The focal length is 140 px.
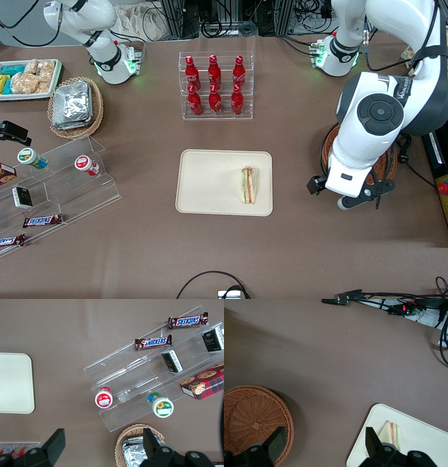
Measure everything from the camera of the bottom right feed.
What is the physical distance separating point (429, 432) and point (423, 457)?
18.40 inches

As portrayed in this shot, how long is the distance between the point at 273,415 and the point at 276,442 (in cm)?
39.1

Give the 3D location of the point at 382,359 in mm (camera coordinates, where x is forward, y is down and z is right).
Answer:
(465, -88, 155)

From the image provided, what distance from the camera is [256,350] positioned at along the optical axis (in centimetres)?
48.6

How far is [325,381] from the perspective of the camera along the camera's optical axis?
0.477 metres

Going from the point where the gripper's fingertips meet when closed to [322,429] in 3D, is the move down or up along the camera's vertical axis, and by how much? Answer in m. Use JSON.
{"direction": "down", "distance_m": 0.106}

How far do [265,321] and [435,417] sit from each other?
680mm

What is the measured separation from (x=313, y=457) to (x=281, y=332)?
1.525ft

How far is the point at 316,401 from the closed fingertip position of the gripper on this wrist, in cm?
32.4

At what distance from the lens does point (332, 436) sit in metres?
0.483

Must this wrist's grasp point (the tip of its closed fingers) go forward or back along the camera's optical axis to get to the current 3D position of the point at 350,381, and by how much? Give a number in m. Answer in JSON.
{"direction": "forward", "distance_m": 0.309}

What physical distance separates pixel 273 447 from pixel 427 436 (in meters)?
0.520

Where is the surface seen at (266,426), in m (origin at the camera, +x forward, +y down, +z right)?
(0.474, 0.148, -0.247)

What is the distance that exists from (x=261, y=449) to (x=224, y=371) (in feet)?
1.753

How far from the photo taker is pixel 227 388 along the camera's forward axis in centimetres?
49.5

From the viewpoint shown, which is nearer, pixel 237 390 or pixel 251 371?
pixel 237 390

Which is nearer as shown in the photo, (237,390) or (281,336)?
(237,390)

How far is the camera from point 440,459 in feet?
1.528

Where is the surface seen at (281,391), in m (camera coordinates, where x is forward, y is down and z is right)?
(0.486, 0.025, -0.199)

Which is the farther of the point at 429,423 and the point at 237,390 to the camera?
the point at 429,423

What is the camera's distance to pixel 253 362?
488 mm

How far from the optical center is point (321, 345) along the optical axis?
474 mm

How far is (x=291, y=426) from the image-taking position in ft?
1.399

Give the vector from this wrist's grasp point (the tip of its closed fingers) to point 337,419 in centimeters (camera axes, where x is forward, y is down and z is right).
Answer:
(31.6, 6.8, 1.4)

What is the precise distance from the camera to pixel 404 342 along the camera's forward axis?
459mm
